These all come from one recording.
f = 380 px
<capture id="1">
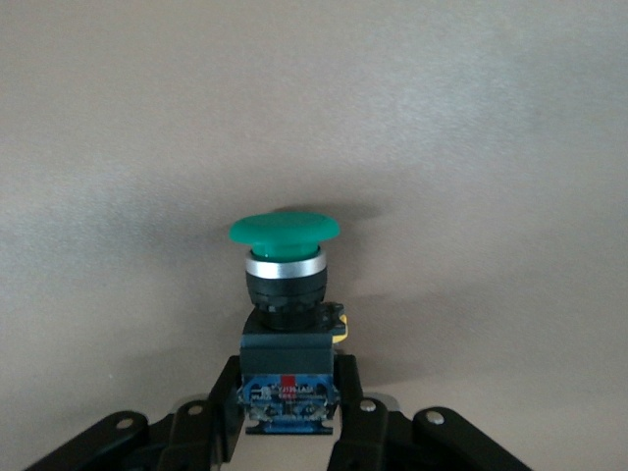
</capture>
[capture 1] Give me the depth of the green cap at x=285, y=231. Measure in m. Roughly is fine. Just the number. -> 0.13
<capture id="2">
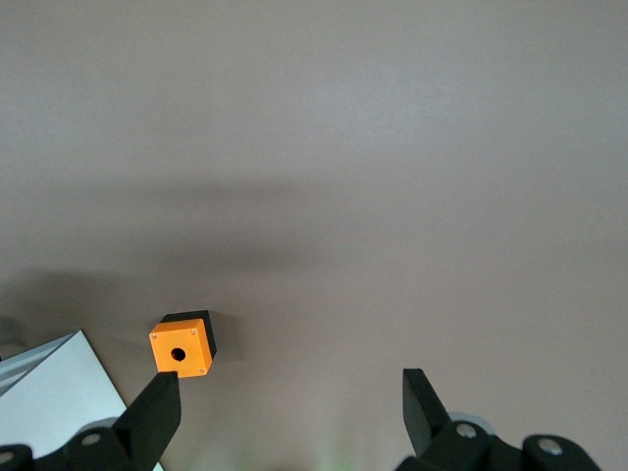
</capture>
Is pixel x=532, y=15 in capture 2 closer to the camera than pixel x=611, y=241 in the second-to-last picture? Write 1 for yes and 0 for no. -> 0
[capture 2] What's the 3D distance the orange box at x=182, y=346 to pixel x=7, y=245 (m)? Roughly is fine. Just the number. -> 0.32
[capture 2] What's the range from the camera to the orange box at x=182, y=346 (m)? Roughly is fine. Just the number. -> 0.55
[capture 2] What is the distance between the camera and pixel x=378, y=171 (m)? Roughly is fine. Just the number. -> 0.55
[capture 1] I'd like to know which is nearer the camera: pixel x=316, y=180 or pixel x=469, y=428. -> pixel x=469, y=428
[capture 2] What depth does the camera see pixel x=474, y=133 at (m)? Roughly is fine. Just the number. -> 0.54
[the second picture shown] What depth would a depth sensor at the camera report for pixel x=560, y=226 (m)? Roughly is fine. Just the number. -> 0.57
